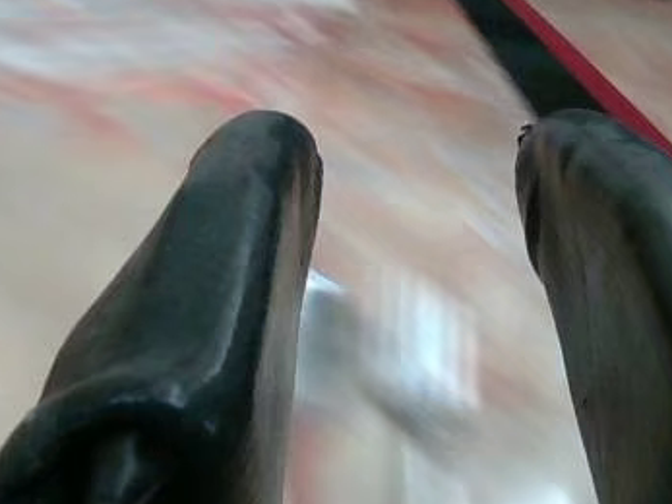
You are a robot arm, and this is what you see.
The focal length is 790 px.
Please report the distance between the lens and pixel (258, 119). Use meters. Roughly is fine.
0.09 m or so.

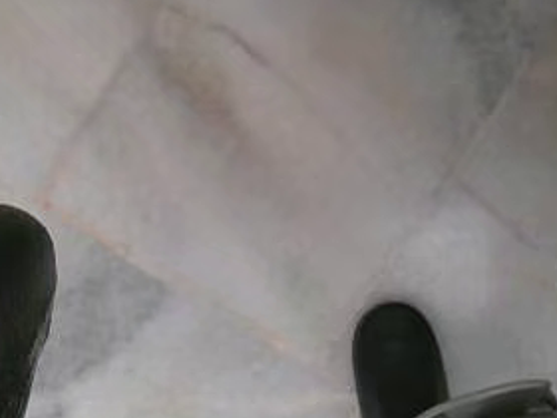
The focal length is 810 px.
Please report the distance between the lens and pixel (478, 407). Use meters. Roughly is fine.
0.31 m or so.

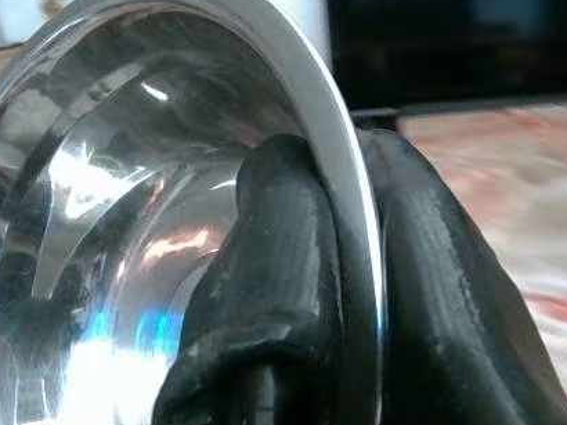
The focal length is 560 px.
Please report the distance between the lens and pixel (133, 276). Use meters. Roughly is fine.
0.16 m or so.

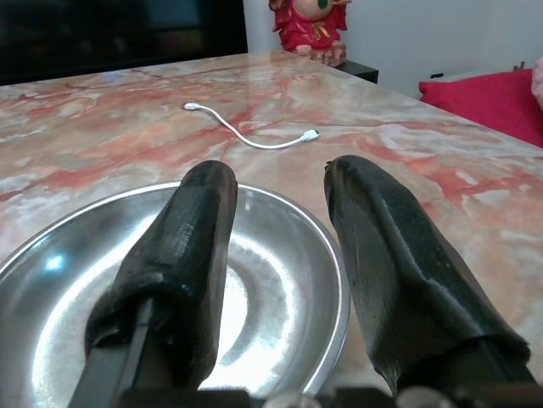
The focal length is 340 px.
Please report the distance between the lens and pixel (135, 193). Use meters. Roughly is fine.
0.25 m or so.

